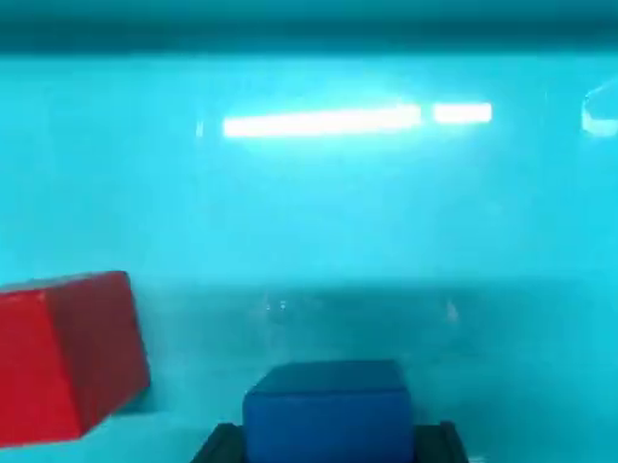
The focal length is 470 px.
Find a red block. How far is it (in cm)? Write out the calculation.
Pixel: (55, 358)
Edges: (49, 280), (66, 440)
Apparent size = √((66 - 49)² + (440 - 280)²) = 161 px
Actual size ≈ 5.0 cm
Depth = focal length × actual size / apparent size = 470 × 5.0 / 161 = 14.6 cm
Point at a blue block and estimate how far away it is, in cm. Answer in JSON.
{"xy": [329, 453], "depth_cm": 12.2}
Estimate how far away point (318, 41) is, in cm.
17.0
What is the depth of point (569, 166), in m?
0.177
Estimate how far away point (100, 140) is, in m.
0.176
